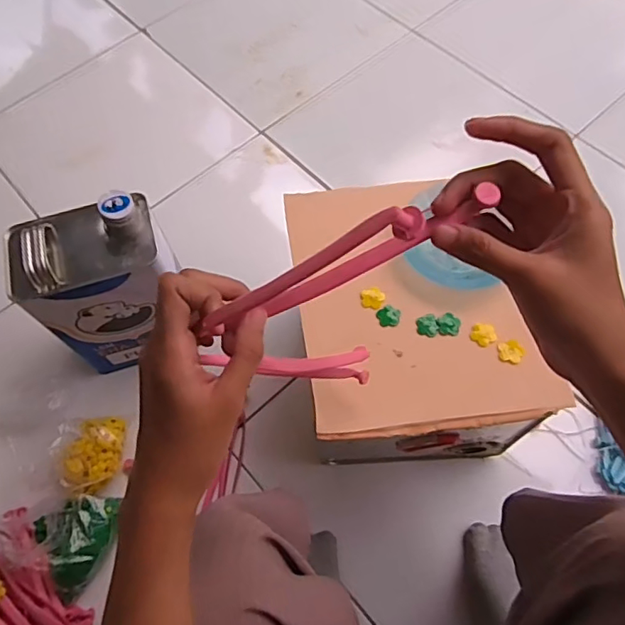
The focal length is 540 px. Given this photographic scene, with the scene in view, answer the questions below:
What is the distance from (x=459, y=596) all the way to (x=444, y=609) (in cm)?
2.3

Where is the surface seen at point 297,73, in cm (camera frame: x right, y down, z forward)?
(-2.9, -45.8, 102.6)

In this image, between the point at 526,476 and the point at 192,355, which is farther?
the point at 526,476

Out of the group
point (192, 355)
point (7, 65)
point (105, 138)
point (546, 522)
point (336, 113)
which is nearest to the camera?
point (192, 355)

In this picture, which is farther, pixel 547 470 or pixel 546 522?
pixel 547 470

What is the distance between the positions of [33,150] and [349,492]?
0.874m

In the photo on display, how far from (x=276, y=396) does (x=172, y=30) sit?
0.805 m

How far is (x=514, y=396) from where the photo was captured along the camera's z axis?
1.593 feet

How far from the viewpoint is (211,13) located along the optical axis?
3.677 feet

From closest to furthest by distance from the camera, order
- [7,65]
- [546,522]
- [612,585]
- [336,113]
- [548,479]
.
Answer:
[612,585] < [546,522] < [548,479] < [336,113] < [7,65]

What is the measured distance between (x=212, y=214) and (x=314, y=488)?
1.534ft

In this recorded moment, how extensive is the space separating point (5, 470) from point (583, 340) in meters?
0.736

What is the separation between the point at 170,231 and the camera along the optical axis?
2.872 feet

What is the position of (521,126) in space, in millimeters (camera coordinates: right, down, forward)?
(100, -89, 256)

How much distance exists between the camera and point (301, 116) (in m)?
0.986

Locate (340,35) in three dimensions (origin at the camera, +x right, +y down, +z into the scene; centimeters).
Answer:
(5.5, -54.4, 105.1)

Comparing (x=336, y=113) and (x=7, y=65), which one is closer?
(x=336, y=113)

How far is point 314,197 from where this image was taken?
1.985 ft

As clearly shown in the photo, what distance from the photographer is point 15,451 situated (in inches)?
27.78

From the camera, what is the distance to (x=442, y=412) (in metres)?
0.494

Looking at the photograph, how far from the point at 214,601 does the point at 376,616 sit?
0.405 m

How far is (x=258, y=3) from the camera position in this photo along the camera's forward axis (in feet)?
3.672

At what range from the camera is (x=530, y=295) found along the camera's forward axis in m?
0.257
